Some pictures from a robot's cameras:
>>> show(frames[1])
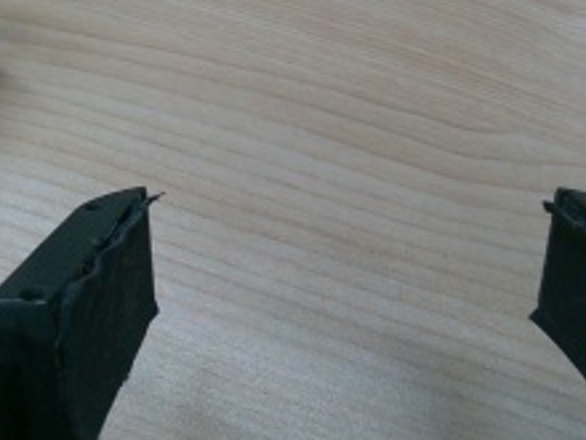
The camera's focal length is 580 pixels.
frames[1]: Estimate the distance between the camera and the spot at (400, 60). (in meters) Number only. 0.182
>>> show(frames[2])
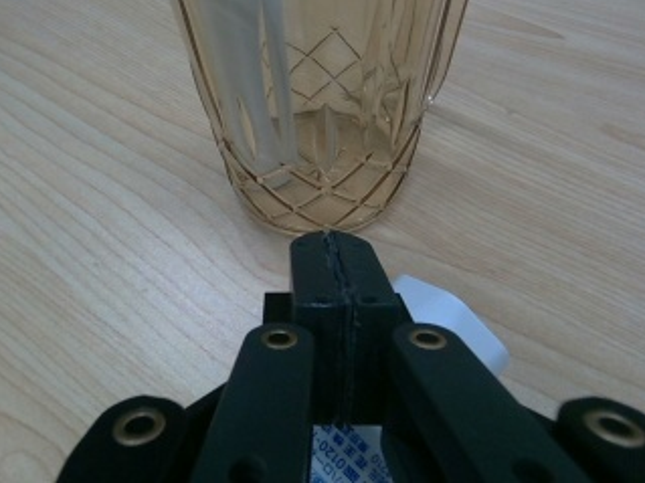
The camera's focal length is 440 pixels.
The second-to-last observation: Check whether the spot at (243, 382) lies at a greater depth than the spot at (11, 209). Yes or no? No
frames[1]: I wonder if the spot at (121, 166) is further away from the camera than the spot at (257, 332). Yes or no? Yes
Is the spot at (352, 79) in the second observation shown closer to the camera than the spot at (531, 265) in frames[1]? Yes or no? Yes
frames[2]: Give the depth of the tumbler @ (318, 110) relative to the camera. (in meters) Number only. 0.124
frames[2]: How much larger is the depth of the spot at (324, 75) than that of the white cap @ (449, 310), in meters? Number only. 0.031
